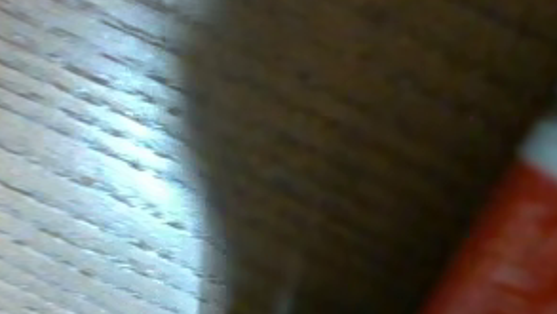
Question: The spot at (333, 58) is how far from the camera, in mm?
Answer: approximately 65 mm

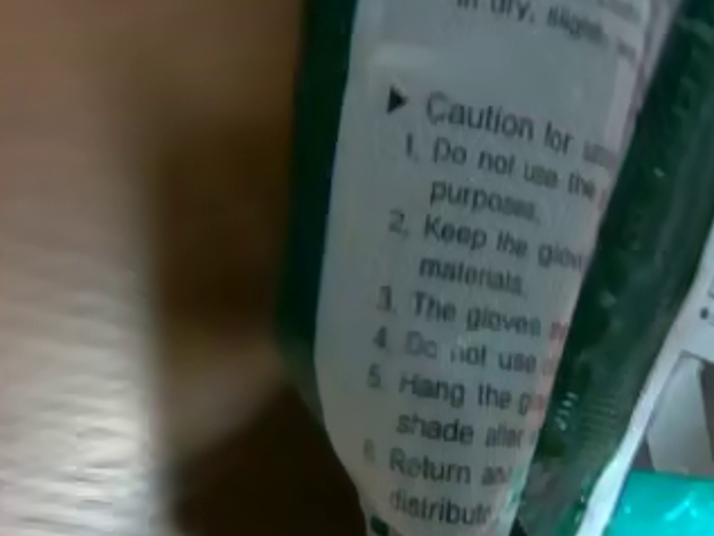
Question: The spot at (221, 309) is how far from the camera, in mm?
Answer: approximately 128 mm

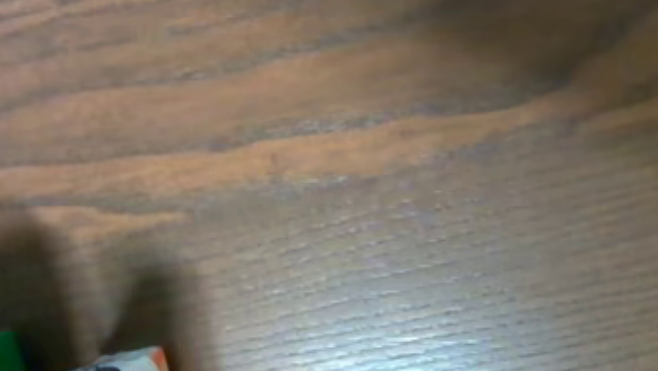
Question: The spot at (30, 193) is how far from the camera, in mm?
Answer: approximately 250 mm

